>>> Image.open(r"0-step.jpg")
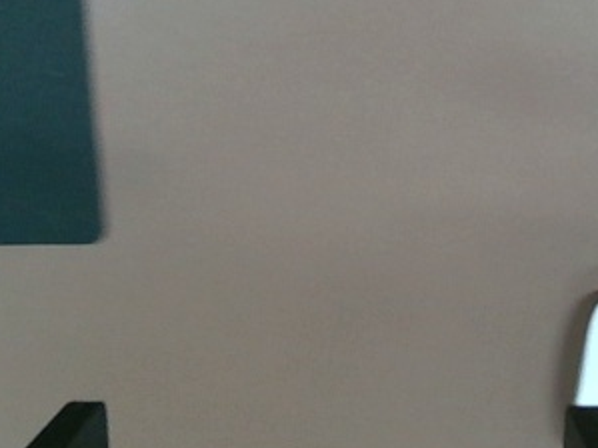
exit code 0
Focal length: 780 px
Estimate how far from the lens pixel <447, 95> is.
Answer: Roughly 43.4 centimeters.
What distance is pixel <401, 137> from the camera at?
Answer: That's 44.4 centimeters.
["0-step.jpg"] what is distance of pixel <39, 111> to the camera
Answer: 45.5 centimeters.
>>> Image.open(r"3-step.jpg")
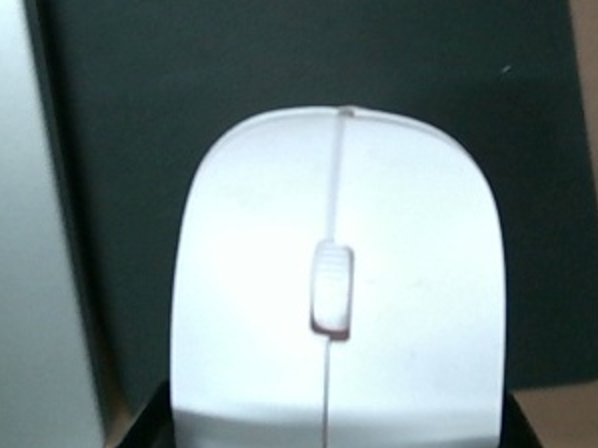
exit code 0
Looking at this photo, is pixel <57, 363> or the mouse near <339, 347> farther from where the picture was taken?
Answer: Pixel <57, 363> is further away.
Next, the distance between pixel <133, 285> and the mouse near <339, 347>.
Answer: Best guess: 14.5 centimeters.
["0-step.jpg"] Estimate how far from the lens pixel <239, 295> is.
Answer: Somewhere near 48.1 centimeters.
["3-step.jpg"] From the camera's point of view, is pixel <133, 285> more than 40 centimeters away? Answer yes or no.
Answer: No.
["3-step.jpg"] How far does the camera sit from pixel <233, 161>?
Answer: I'd estimate 12.7 centimeters.
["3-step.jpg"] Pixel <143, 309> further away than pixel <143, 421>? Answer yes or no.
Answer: Yes.
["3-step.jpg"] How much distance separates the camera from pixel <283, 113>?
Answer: Roughly 13.0 centimeters.
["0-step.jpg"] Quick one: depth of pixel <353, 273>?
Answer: Roughly 47.1 centimeters.
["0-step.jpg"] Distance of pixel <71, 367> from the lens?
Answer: The camera is 50.5 centimeters from pixel <71, 367>.
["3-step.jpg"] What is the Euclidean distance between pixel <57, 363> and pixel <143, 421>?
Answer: 12.2 centimeters or so.
